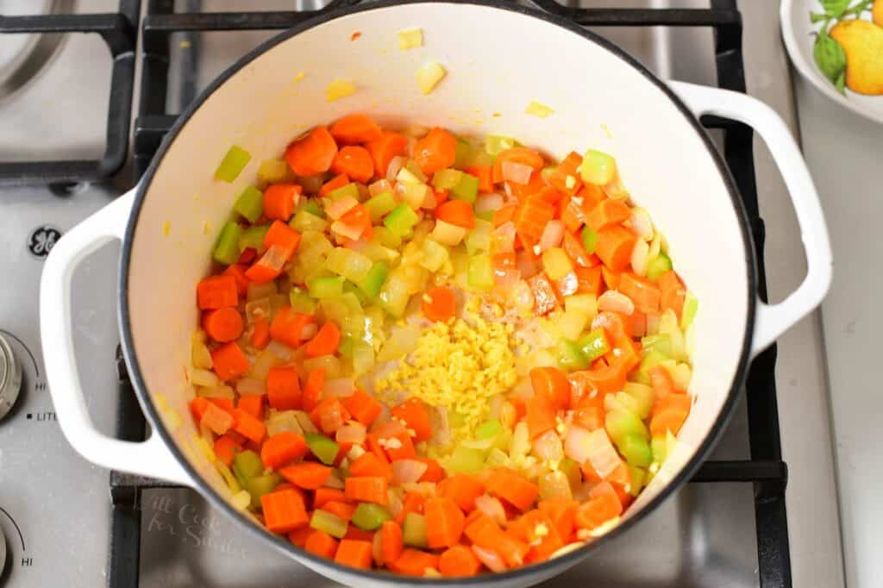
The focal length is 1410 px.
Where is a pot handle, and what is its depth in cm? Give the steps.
Position in the image: (66, 361)
Opposite edges: (66, 234), (111, 467)
Size in pixels = √((111 − 66)² + (467 − 234)²) = 237 px
Actual size ≈ 9.8 cm
Distance from the camera = focal length × actual size ÷ size in pixels = 1410 × 9.8 ÷ 237 = 58.3 cm
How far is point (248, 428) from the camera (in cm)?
65.3
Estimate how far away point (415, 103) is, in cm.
71.3
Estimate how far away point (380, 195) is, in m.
0.712
